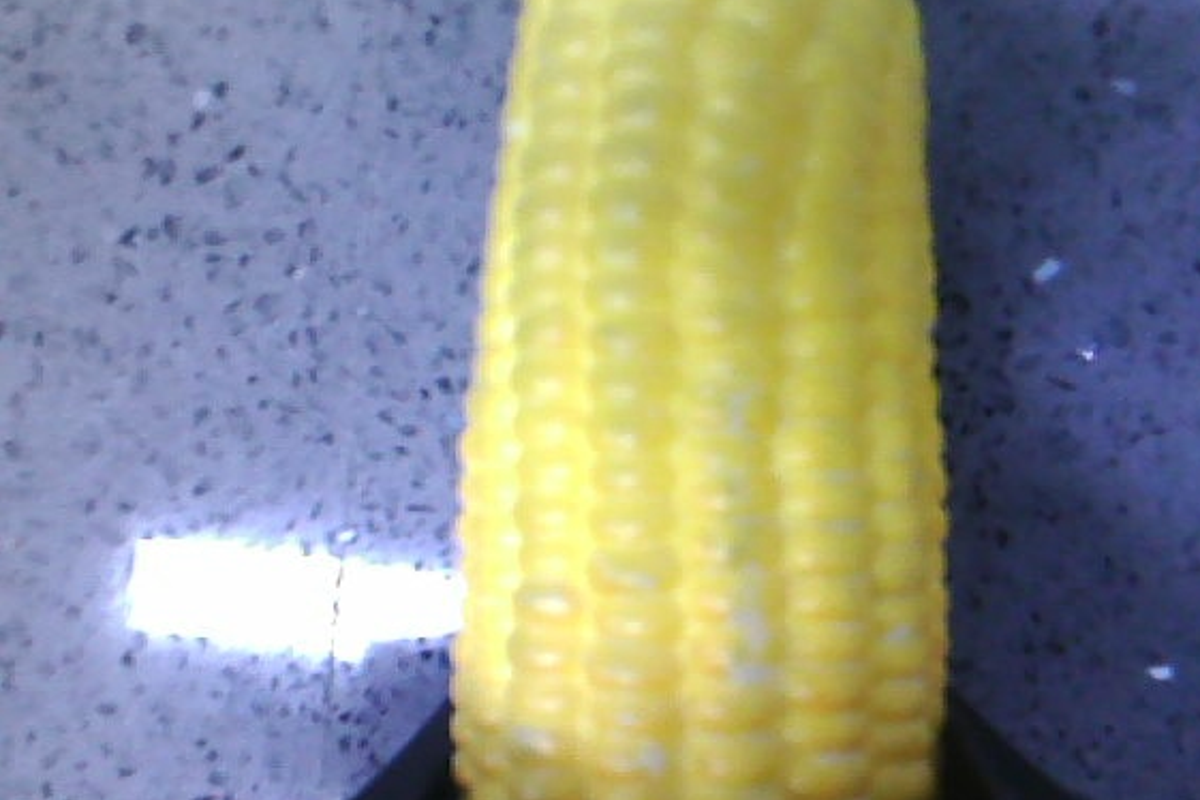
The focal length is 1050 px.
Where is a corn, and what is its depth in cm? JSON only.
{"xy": [698, 653], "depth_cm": 8.1}
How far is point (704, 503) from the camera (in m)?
0.082
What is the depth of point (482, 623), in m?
0.088
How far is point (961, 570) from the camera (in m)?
0.141
